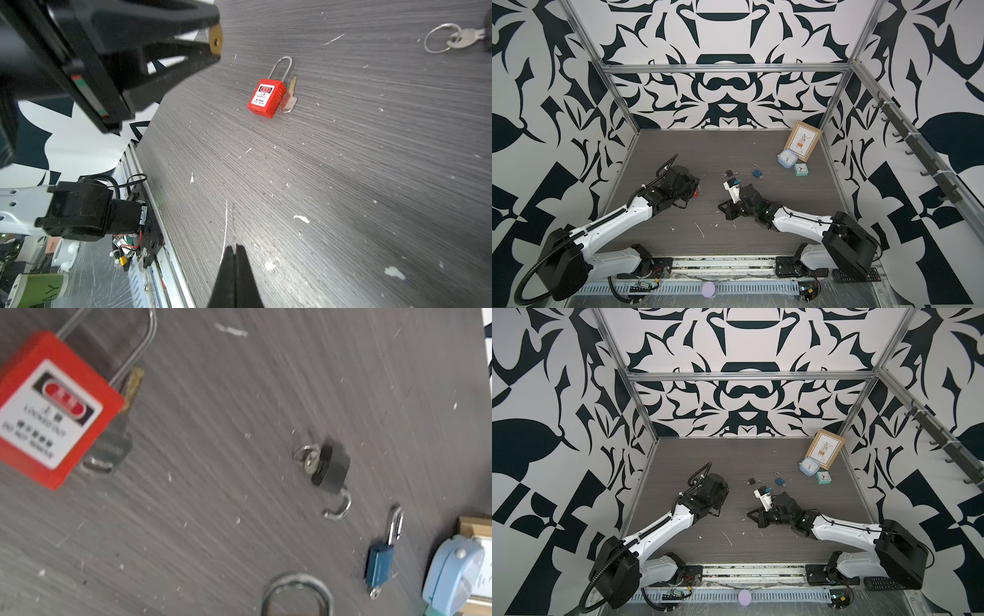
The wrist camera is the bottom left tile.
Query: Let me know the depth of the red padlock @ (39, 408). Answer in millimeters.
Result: Roughly 156 millimetres
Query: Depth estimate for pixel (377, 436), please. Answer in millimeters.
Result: Roughly 354 millimetres
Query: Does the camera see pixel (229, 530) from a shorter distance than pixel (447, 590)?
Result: Yes
